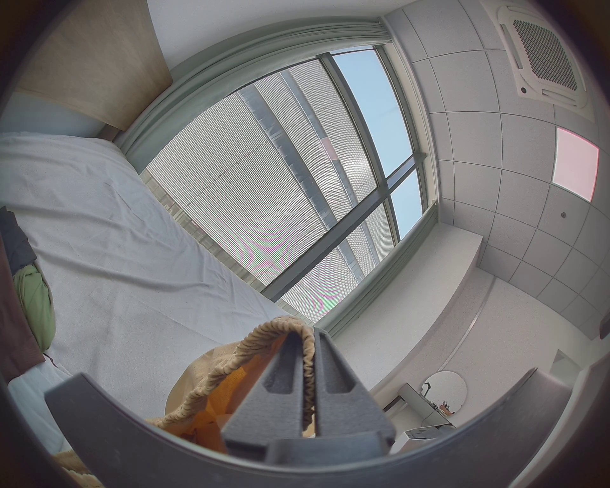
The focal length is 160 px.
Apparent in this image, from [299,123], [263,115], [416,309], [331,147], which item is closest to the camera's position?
[263,115]

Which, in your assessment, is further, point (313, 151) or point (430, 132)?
point (430, 132)

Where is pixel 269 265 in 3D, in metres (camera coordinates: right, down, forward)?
(-0.308, 0.180, 1.408)

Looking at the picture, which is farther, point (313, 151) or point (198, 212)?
point (313, 151)

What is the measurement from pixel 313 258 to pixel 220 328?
1040 mm

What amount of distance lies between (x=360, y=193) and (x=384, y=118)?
93.2cm

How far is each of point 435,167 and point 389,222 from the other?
1027mm

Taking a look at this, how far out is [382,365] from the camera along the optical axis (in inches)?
56.21

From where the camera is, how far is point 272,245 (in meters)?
1.352

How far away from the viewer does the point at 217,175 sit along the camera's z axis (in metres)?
0.955

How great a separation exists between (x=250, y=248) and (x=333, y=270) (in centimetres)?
86.7

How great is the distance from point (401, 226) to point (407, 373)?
209.3 cm

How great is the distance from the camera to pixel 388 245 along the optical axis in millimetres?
2050

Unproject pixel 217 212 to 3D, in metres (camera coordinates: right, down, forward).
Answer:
(-0.600, -0.221, 1.045)

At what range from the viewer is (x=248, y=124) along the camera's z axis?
3.033 ft

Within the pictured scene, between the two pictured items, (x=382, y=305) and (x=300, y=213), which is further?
(x=382, y=305)

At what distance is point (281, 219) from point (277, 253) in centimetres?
29.9

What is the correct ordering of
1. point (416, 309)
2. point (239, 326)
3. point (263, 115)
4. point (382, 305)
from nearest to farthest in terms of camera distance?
point (239, 326)
point (263, 115)
point (416, 309)
point (382, 305)

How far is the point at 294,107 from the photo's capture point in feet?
3.336

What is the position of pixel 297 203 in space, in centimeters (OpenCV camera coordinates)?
(-5.9, -33.8, 132.5)

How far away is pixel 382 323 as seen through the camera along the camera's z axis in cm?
176.1

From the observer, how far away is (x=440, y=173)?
1.740 meters

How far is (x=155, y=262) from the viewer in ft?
1.450
